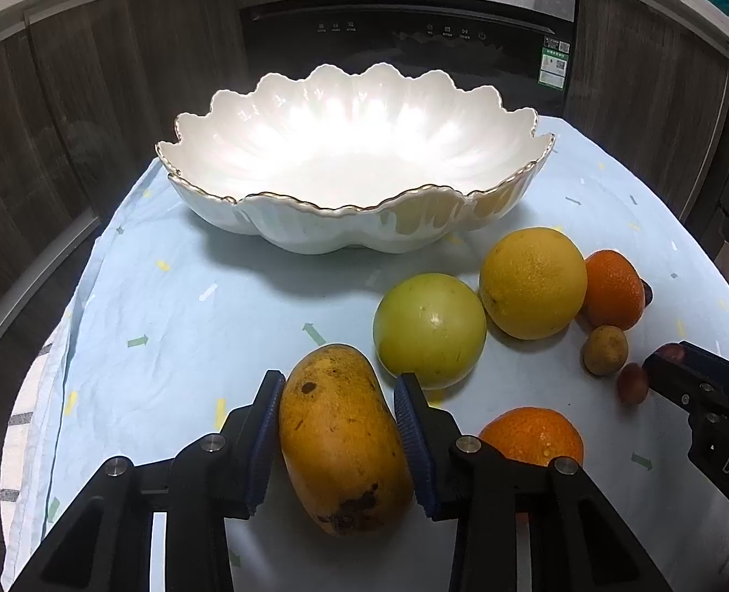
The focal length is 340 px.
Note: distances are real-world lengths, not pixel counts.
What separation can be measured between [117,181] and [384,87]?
415 millimetres

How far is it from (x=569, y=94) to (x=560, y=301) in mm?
477

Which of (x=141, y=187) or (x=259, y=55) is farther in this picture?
(x=259, y=55)

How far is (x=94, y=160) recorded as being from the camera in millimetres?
339

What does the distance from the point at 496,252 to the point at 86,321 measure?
0.239 metres

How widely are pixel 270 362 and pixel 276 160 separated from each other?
0.195 meters

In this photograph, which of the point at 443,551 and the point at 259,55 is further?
the point at 259,55

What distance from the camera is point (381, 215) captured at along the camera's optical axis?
13.1 cm

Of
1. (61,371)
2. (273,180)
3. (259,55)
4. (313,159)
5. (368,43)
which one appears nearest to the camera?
(61,371)

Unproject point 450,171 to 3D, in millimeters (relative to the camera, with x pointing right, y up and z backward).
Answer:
(72, 102, -258)

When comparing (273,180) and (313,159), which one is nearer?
(273,180)

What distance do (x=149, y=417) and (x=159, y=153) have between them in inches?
6.15

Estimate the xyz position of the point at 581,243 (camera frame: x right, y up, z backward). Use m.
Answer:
(0.163, 0.039, -0.210)

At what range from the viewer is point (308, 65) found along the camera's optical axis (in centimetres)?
49.9

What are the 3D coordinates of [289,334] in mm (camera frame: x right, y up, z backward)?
(-37, -19, -162)

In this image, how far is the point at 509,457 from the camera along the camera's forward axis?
93 millimetres

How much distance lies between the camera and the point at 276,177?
0.255 m

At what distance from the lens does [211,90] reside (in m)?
0.511

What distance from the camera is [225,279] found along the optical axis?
18.6 centimetres

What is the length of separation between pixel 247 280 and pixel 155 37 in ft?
1.670

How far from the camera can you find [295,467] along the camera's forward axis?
0.087m

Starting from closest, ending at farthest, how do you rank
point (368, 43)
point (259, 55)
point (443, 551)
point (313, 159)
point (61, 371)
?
point (443, 551) → point (61, 371) → point (313, 159) → point (368, 43) → point (259, 55)

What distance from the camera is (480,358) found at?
0.498ft
